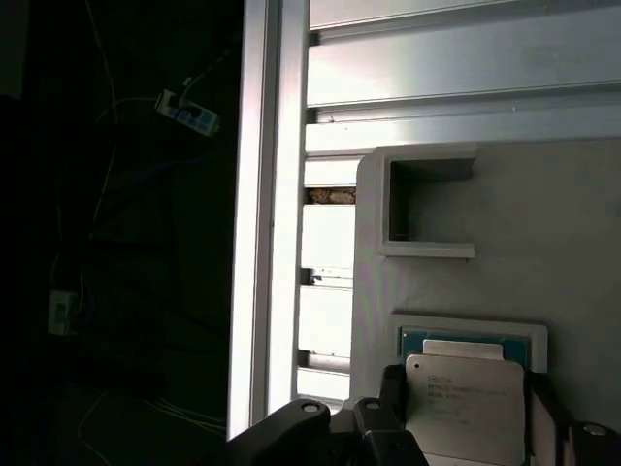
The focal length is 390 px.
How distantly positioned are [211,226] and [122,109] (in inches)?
19.77

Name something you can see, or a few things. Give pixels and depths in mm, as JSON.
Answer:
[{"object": "grey plastic fixture", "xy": [543, 242], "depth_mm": 131}, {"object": "cpu", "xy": [466, 414], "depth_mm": 139}]

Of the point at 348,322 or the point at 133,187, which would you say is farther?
the point at 133,187

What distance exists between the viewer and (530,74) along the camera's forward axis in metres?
0.14

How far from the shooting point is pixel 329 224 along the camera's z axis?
16.7 cm

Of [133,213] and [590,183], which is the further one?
[133,213]

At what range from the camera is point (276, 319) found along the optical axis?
16.8 centimetres

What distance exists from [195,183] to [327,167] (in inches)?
36.77

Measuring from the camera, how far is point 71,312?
1.23 metres

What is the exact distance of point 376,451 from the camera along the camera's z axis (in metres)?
0.09

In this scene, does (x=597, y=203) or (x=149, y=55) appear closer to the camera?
(x=597, y=203)

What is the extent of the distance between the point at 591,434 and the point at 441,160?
86mm

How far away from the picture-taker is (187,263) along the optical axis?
1042mm

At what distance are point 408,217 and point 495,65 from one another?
64mm

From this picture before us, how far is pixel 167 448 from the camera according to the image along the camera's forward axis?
3.446 ft

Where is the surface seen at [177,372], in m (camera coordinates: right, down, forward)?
(-0.360, 0.360, 1.047)

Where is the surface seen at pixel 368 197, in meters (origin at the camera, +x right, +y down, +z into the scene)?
(0.024, -0.018, 0.158)

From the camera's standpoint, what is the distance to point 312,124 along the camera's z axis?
0.17 metres
